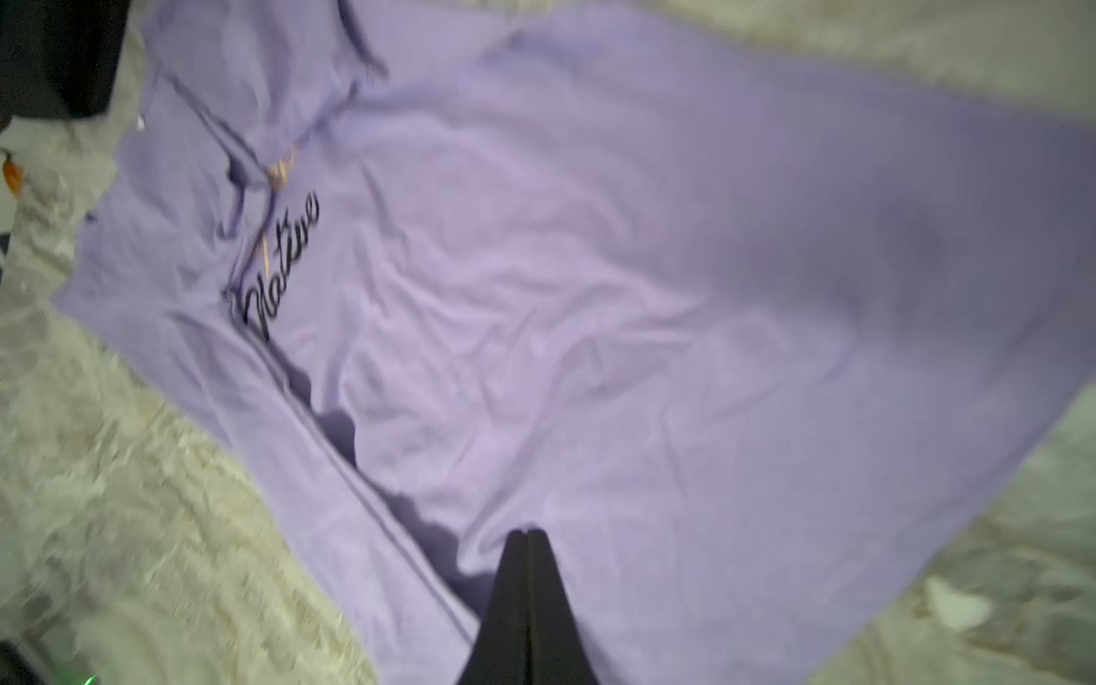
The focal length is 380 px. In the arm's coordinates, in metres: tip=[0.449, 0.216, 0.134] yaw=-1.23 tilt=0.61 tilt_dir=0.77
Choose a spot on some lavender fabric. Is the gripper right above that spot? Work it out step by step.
Lavender fabric: pixel (664, 293)
Spot straight below the gripper: (593, 454)
Offset right in the picture ≈ 0.038 m
Offset up in the picture ≈ 0.081 m
Picture right, in the arm's axes = (cos(yaw), sin(yaw)) = (cos(-1.23), sin(-1.23)) = (0.334, -0.942)
Picture up, in the arm's axes = (-sin(yaw), cos(yaw)) = (0.942, 0.334)
Move = offset right * picture right + offset up * picture up = 0.038 * (0.334, -0.942) + 0.081 * (0.942, 0.334) = (0.089, -0.009) m
Goal = tip + move = (0.449, 0.216) + (0.089, -0.009) = (0.538, 0.207) m
Length of the move = sqrt(0.089^2 + (-0.009)^2) = 0.089 m
Lined up (within 0.02 m)? 0.089 >= 0.02, so no
